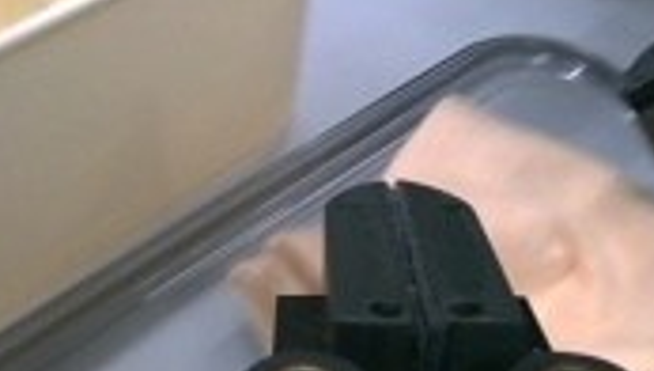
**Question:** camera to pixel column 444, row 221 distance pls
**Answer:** Approximately 8.2 cm.

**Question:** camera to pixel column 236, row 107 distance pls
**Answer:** Approximately 19.3 cm.

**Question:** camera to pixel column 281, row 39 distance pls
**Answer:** Approximately 18.9 cm.

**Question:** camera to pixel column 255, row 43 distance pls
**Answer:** Approximately 18.2 cm.

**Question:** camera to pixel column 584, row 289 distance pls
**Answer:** Approximately 17.3 cm.

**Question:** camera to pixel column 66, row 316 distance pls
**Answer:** Approximately 17.9 cm.

